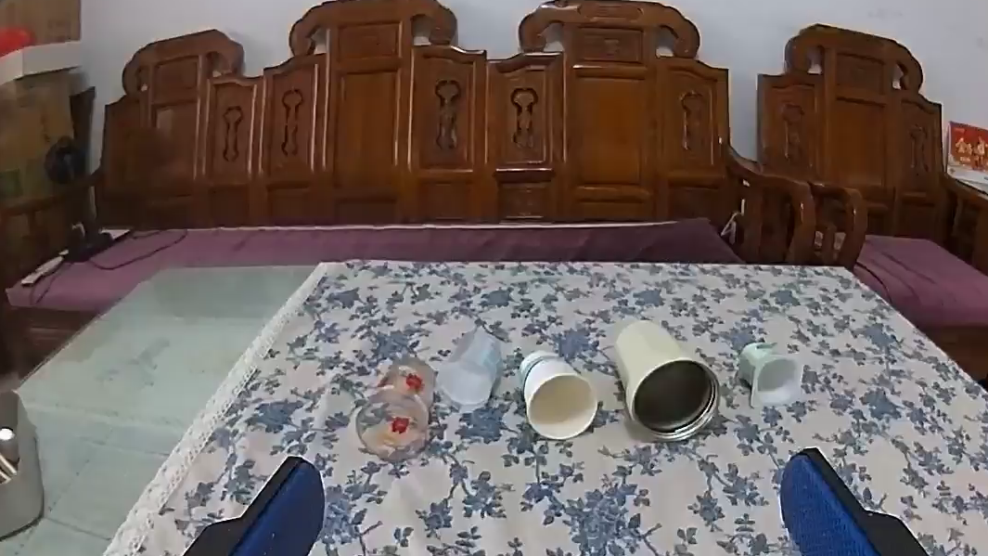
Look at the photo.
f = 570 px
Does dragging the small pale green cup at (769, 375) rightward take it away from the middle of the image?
Yes
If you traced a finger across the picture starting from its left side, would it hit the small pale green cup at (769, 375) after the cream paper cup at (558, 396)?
Yes
